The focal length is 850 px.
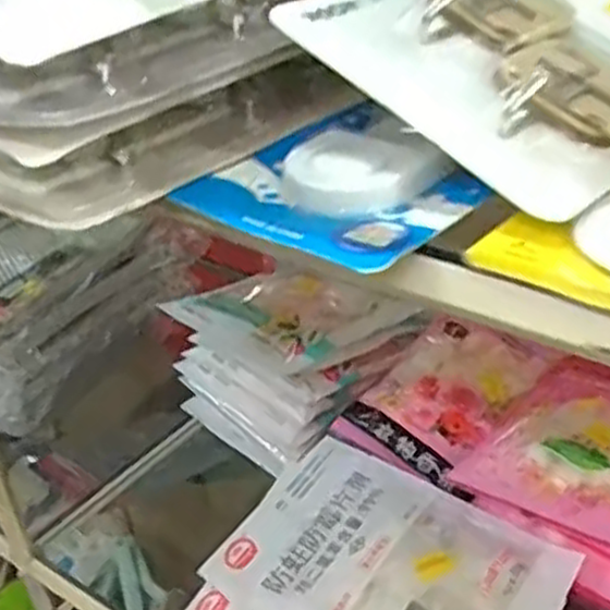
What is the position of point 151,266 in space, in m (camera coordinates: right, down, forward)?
(-0.142, -0.035, 0.797)

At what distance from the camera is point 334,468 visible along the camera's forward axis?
1.798 ft

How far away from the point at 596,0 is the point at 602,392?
0.991ft

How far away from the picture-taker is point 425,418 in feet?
1.92

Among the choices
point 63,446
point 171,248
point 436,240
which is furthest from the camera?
point 63,446

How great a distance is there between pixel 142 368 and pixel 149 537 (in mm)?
219

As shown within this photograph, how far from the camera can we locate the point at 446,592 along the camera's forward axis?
1.535 ft

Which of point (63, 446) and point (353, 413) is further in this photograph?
point (63, 446)

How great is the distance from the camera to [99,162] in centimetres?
32.3

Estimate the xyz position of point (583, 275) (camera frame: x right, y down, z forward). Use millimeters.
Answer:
(79, -8, 239)

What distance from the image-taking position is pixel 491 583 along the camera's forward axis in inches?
18.78

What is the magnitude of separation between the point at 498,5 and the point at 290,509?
0.33m

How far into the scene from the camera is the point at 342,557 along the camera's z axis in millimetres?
491

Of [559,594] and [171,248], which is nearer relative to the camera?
[559,594]

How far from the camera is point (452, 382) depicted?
601 millimetres

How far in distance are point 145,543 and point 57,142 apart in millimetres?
808

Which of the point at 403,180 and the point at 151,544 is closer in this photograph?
the point at 403,180

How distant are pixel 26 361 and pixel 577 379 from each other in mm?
429

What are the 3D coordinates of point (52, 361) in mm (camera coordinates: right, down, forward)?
(-210, 47, 712)

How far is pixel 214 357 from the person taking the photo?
2.266 feet

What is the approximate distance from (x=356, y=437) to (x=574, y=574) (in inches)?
6.82

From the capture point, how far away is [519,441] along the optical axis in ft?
1.81

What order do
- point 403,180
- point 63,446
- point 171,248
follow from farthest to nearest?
point 63,446 > point 171,248 > point 403,180
